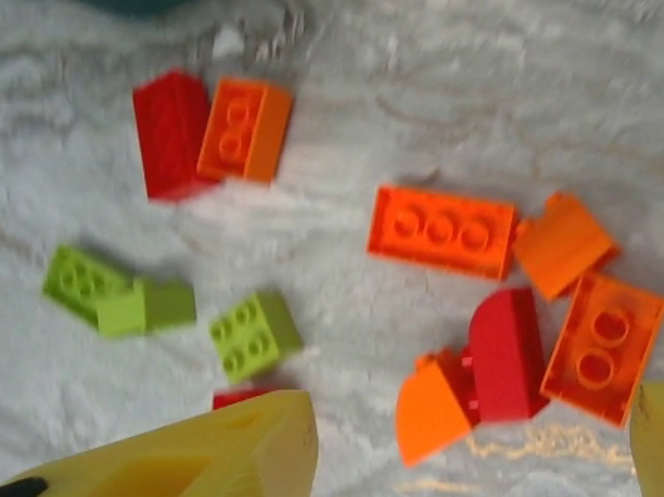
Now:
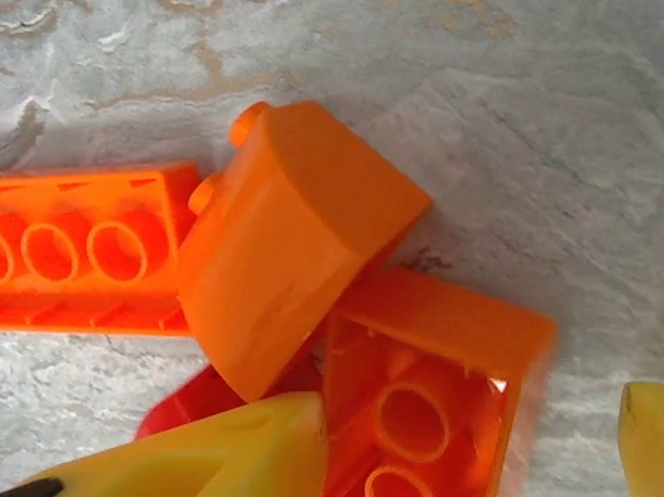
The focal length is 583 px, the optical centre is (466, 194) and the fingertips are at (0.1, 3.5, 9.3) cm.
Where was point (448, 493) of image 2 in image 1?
[620, 365]
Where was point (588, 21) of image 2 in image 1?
out of view
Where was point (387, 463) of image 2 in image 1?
[592, 349]
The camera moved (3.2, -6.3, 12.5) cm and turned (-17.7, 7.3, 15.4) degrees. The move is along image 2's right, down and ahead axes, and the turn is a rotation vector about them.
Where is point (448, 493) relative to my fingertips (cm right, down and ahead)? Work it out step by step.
In image 1: (620, 365)
Lens distortion: small
With the camera's turn undone = (620, 365) rotated by (17.7, -7.3, -15.4) degrees = (553, 146)
Disparity in y = 146 - 493 = -347 px
Pixels from centre = 146 - 194 = -48 px
Depth = (focal length · move down - pixels from centre · move ahead) / disparity = (583 · (-6.3) - (-48) · 12.5) / (-347) = (-3672.9 - (-600)) / (-347) = -3072.9 / (-347) = 8.9 cm
Right of the camera = (x - centre x) · depth / focal length = (448 - 466) · 8.9 / 583 = -0.3 cm
Down from the camera = (y - centre y) · depth / focal length = (493 - 194) · 8.9 / 583 = 4.6 cm
From the fingertips = (right, down, depth) - fingertips = (-0.3, 4.6, 8.9) - (0.1, 3.5, 9.3) = (-0.4, 1.1, -0.4) cm
Would the fingertips close on that exact spot? yes
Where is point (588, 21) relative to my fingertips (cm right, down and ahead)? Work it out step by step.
In image 1: out of view, so can't triangulate
Depth ≈ 9.1 cm
Right of the camera = (x - centre x) · depth / focal length = (588 - 466) · 9.1 / 583 = 1.9 cm
Down from the camera = (y - centre y) · depth / focal length = (21 - 194) · 9.1 / 583 = -2.7 cm
From the fingertips = (right, down, depth) - fingertips = (1.9, -2.7, 9.1) - (0.1, 3.5, 9.3) = (1.8, -6.2, -0.2) cm
Would the fingertips close on that exact spot? no
